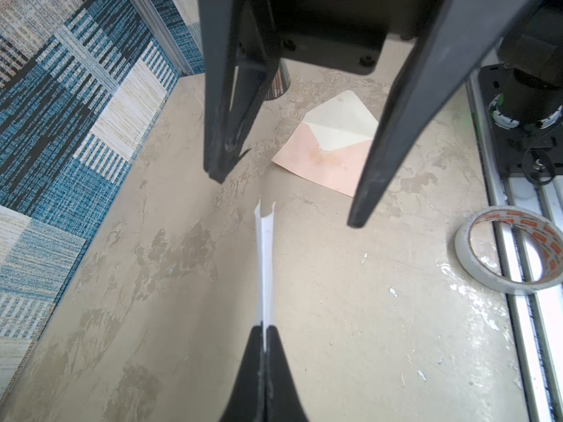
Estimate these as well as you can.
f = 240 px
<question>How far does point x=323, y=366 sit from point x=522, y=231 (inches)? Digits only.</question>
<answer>11.0</answer>
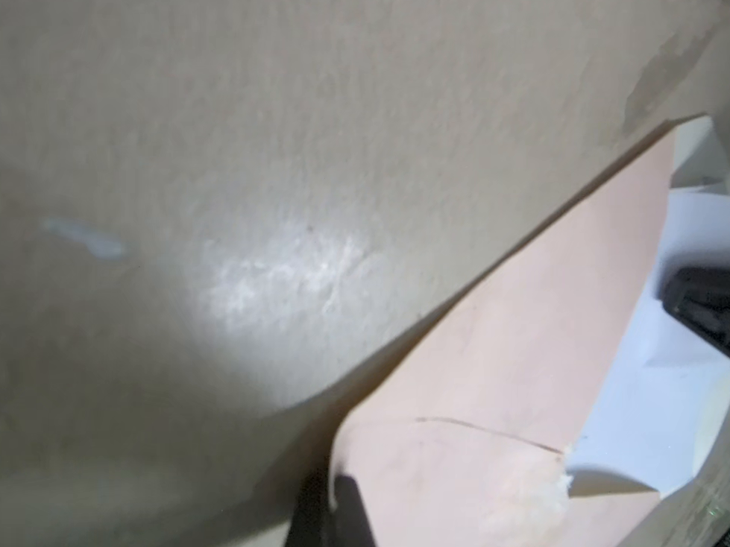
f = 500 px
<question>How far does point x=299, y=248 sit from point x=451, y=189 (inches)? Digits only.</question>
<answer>1.2</answer>
